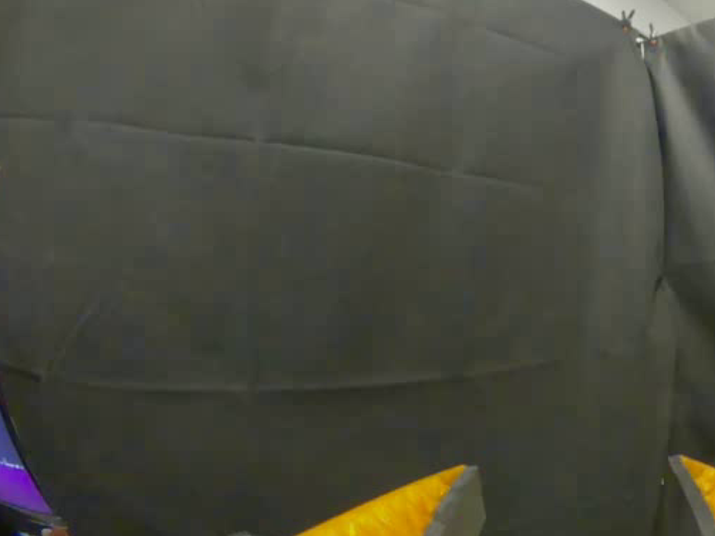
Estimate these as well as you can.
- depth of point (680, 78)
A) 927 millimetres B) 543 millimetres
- A) 927 millimetres
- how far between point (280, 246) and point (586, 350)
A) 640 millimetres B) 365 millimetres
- A) 640 millimetres
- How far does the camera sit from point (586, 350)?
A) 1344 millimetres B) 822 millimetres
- B) 822 millimetres
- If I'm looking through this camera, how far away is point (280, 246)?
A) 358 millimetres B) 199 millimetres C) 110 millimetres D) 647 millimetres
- D) 647 millimetres
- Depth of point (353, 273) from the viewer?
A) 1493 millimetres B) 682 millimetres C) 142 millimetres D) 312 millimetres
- B) 682 millimetres
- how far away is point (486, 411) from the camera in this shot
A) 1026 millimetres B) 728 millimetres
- B) 728 millimetres
